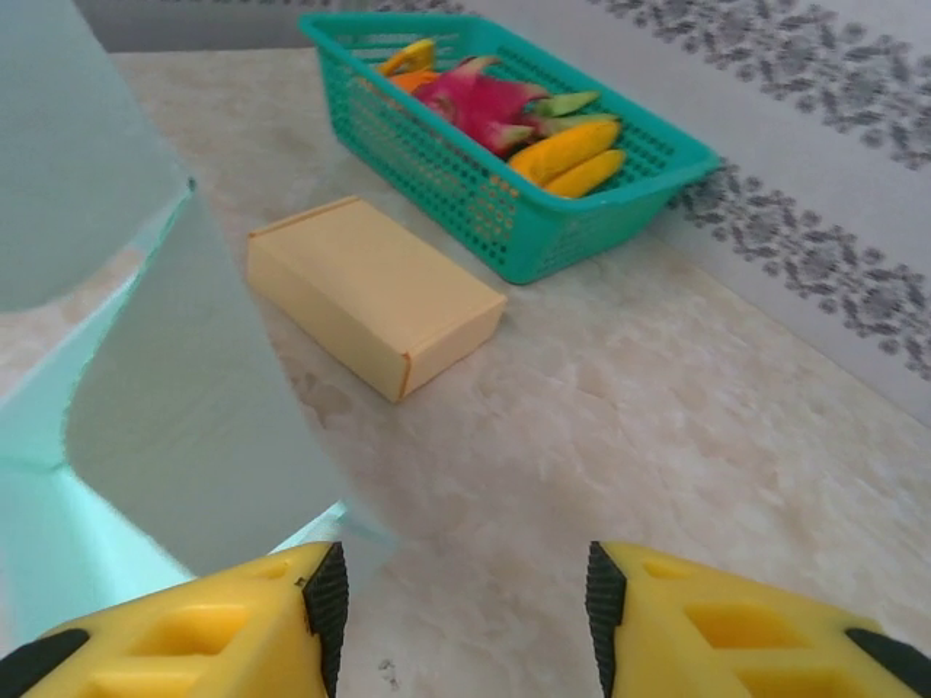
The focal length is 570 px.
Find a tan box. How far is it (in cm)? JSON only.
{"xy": [383, 301], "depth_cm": 36.8}
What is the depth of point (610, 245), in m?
0.55
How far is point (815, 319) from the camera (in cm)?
53.0
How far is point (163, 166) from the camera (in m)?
0.08
